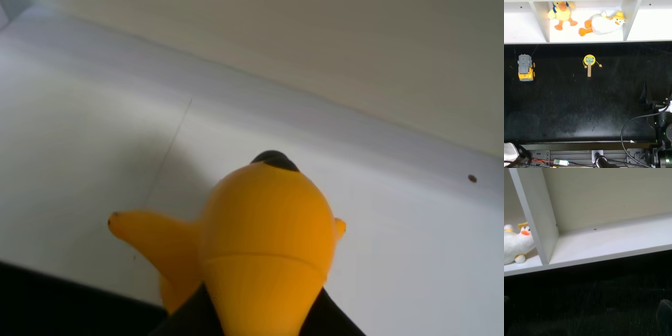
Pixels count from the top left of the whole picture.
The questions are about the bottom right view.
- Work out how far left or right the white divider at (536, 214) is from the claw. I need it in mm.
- left by 99 mm
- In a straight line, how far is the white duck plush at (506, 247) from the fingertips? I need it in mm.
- ~277 mm
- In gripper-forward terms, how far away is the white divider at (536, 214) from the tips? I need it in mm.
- ~226 mm
